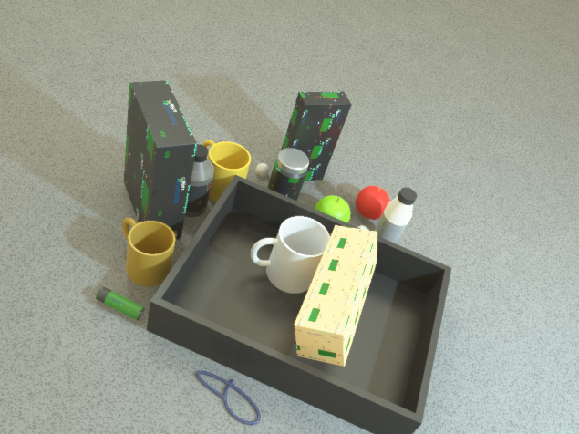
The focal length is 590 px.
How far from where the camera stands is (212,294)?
93.4 cm

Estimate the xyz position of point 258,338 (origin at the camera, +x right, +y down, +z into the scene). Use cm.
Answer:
(-4.7, 18.4, 90.0)

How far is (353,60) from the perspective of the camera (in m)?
1.53

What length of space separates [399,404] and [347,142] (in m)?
0.60

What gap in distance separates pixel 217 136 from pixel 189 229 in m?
0.26

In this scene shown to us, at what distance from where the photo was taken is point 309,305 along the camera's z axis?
81.6cm

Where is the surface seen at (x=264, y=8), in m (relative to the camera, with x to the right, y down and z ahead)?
(-0.066, -0.563, 1.608)

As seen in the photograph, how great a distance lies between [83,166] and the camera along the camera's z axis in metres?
1.06

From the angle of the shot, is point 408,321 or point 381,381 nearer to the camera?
point 381,381

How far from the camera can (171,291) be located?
0.87 meters

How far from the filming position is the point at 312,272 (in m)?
0.94

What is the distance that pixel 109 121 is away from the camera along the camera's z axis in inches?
45.40

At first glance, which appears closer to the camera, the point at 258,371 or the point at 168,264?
the point at 258,371

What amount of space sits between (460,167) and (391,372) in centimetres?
58.6

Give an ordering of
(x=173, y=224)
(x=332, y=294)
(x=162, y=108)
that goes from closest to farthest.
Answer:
1. (x=332, y=294)
2. (x=162, y=108)
3. (x=173, y=224)

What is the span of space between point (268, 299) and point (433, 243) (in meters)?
0.37

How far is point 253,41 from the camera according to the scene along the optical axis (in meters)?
1.48

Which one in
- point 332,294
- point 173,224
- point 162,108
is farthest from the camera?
point 173,224

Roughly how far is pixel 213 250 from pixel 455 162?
63.1cm

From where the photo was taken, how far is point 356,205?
112.5cm

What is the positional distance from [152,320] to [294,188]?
0.36 meters

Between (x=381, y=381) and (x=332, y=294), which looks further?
(x=381, y=381)

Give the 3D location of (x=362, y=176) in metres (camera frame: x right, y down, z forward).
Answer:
(0.150, -0.084, 1.226)
